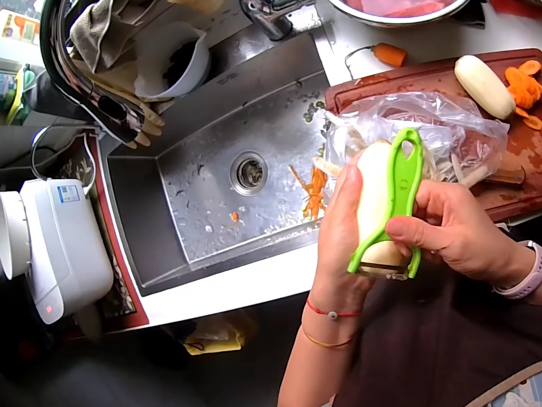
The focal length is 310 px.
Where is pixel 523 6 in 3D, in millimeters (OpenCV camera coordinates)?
(420, -382, 336)

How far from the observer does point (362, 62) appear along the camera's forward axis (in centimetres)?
47.7

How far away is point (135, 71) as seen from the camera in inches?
21.10

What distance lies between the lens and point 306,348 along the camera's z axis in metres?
0.30

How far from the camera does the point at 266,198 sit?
0.80 m

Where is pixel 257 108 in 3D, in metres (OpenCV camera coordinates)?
(-0.043, -0.245, 0.783)

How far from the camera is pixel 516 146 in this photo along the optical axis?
0.37 metres

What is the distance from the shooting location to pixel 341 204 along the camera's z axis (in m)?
0.28

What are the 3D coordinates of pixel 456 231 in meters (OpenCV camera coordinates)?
(0.139, 0.021, 0.203)

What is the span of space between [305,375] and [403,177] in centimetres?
23.6

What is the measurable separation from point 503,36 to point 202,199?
0.82 m

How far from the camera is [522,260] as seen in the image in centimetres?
19.1

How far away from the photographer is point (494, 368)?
0.16m

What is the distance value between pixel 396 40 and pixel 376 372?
499mm

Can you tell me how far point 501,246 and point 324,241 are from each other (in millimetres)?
158

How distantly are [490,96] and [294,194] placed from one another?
510mm

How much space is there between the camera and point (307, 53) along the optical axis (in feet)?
2.03
